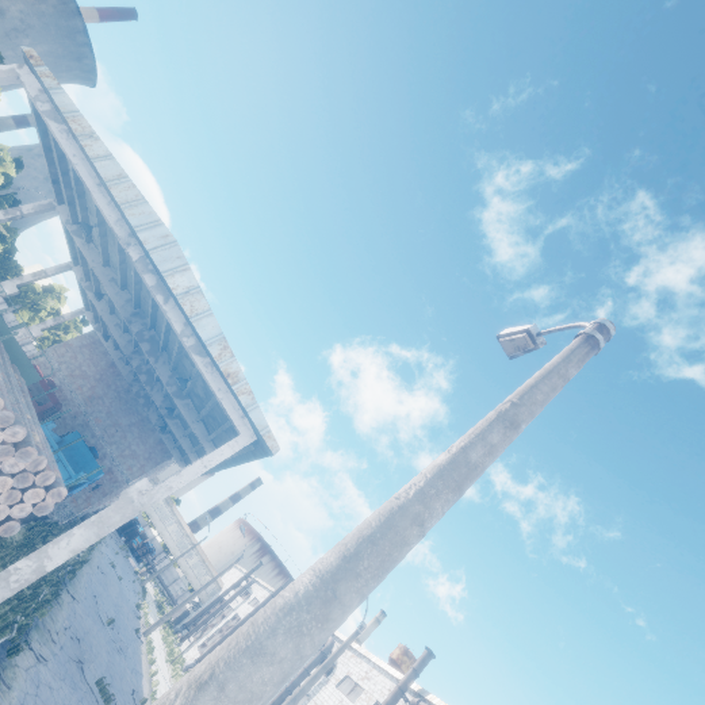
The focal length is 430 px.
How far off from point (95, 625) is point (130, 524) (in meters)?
51.2

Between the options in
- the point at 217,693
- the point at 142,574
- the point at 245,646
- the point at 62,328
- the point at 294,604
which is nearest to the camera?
the point at 217,693

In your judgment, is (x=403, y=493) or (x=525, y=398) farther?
(x=525, y=398)

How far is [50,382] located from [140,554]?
2168 inches

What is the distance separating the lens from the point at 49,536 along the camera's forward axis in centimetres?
2302

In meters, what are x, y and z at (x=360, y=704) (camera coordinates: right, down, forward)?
(0.57, 21.80, 26.44)

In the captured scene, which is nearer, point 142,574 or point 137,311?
point 137,311

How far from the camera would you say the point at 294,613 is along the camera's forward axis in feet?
7.92

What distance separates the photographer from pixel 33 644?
1395cm

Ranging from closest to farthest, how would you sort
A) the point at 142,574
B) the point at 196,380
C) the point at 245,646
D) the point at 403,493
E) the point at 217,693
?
the point at 217,693
the point at 245,646
the point at 403,493
the point at 196,380
the point at 142,574

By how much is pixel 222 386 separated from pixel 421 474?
1128 cm

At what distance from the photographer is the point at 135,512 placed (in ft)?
38.1

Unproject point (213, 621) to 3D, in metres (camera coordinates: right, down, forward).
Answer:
(-17.28, 33.78, 54.34)

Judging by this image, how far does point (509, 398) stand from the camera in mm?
3748

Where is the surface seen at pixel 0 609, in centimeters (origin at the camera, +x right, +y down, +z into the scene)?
(-998, 735, 1262)

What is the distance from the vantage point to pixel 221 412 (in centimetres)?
1624

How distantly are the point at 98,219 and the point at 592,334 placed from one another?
57.3 feet

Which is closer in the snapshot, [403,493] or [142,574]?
[403,493]

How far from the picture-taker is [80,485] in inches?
947

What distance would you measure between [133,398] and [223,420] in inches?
720

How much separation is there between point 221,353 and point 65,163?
9843mm

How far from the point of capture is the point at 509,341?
6960 millimetres

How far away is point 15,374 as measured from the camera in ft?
37.8
